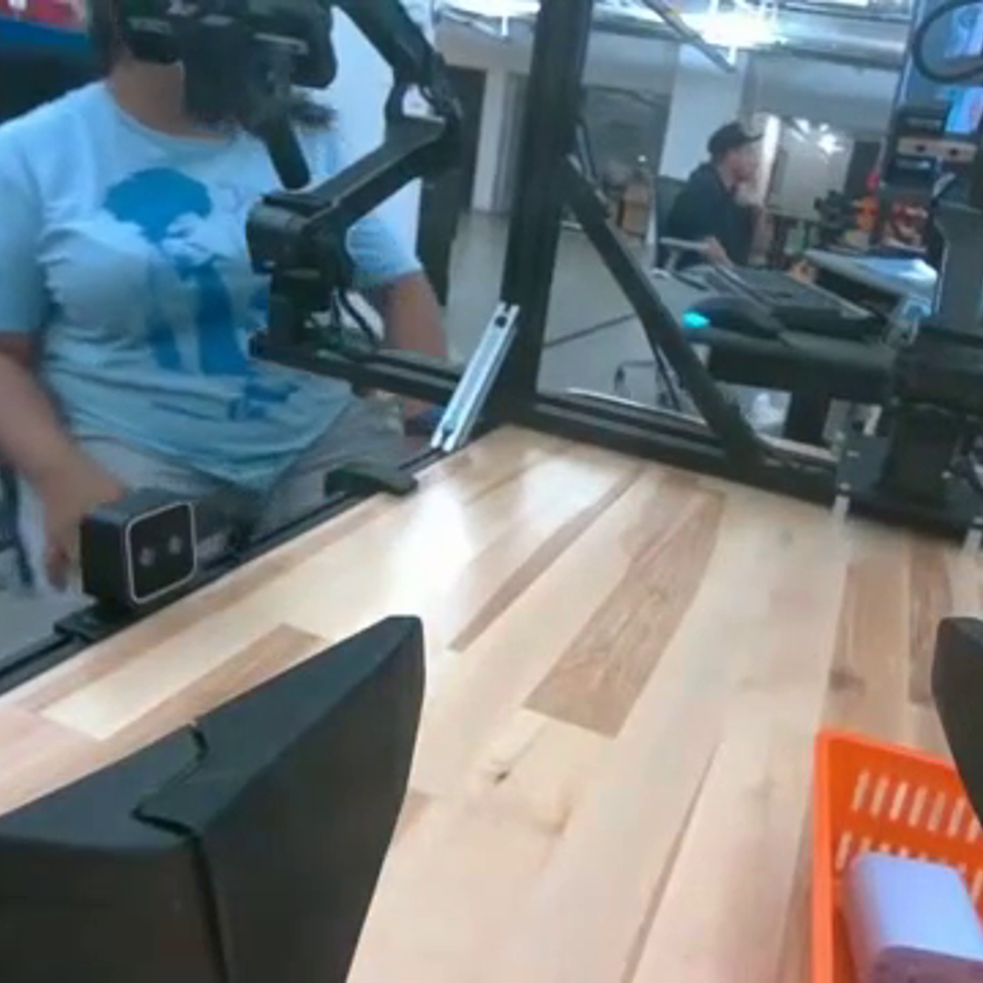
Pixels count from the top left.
[request] Ignoring left-right and up-down, how far ahead of the fingers along the gripper's pointing direction is the orange bin at 888,793?
(1) 11 in
(2) 7 in
[reply] 2
[request] does the gripper need to shift left to line up with the orange bin at 888,793
(1) No
(2) Yes
[reply] 1
[request] What up/down adjustment of the end effector, in its own frame, centers it on the orange bin at 888,793?
(1) 6 in up
(2) 6 in down
[reply] 2
